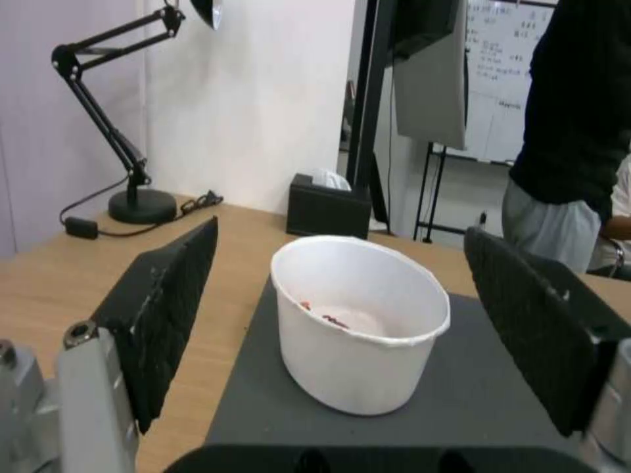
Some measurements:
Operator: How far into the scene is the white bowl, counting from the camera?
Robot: ~12.6 inches.
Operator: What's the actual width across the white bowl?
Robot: ~7.1 inches.
